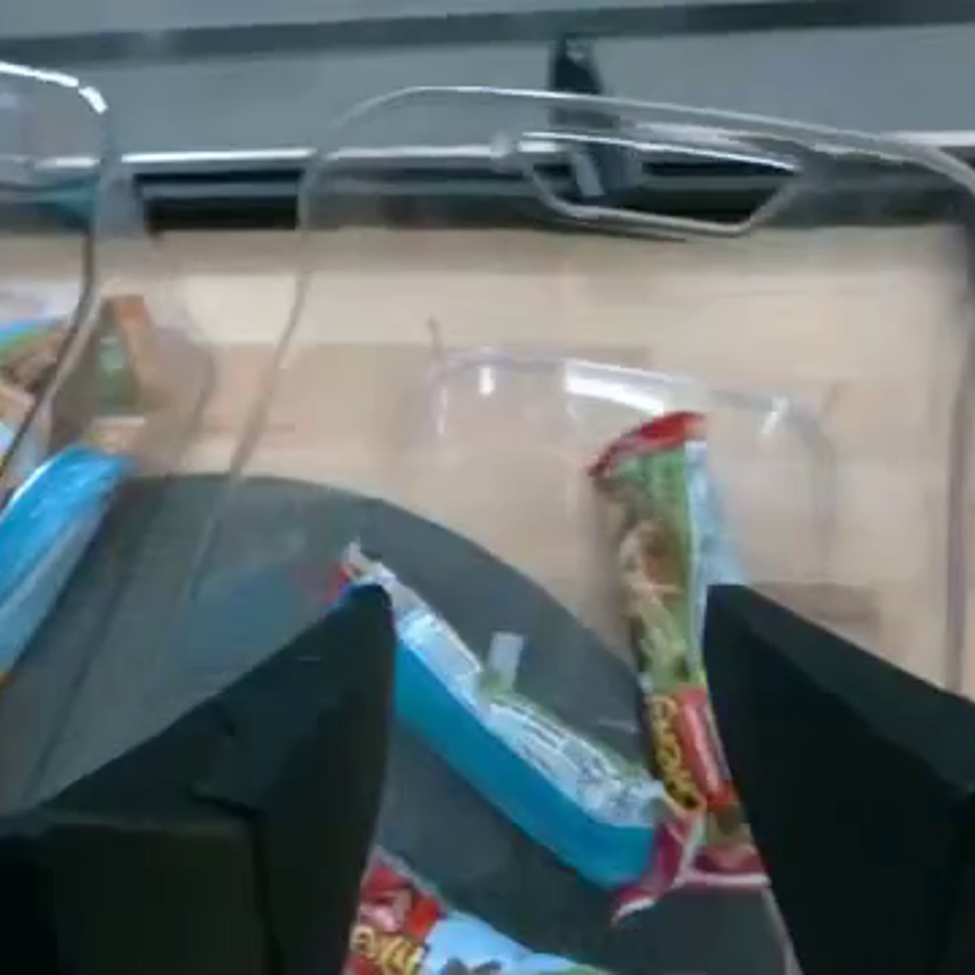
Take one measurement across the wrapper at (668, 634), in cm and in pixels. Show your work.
Physical size ≈ 13.1 cm
Opposite edges: (649, 420), (691, 884)
Size in pixels = √((691 − 649)² + (884 − 420)²) = 466 px
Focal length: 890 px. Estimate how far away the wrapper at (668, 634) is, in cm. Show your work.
Depth = focal length × physical size / size in pixels = 890 × 13.1 / 466 = 25.0 cm
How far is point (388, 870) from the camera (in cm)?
23.2
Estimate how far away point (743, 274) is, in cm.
31.8
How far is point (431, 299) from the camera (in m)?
0.33
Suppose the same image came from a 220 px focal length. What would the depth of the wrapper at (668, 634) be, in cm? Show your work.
Depth = focal length × physical size / size in pixels = 220 × 13.1 / 466 = 6.2 cm
